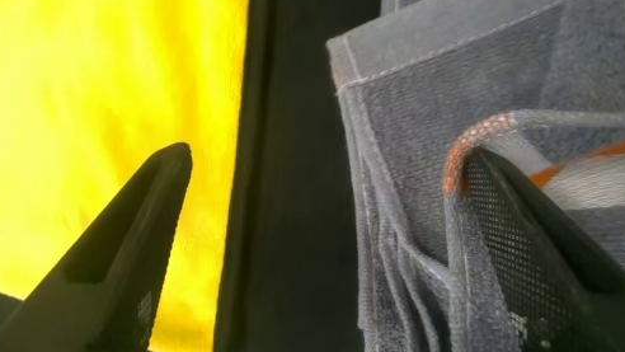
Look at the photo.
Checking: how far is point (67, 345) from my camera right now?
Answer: 6.4 centimeters.
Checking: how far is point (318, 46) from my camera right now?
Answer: 18.9 centimeters.
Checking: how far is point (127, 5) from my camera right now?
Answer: 20.9 centimeters.
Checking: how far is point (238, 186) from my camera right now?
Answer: 20.6 centimeters.
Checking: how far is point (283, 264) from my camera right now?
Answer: 20.8 centimeters.
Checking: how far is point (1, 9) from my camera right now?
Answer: 23.4 centimeters.
